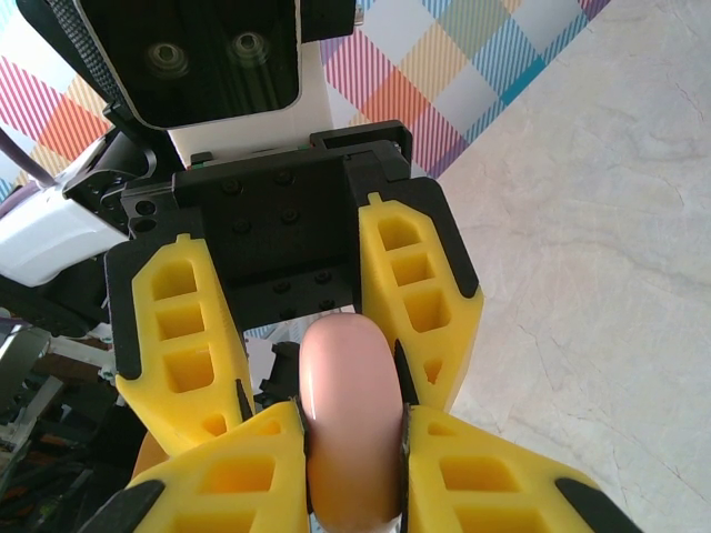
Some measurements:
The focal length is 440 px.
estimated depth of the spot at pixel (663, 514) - 30.7cm
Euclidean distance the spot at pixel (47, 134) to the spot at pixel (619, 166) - 76.9cm
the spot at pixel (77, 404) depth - 320.0cm
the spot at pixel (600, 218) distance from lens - 46.5cm
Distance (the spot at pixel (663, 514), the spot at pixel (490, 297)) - 26.2cm
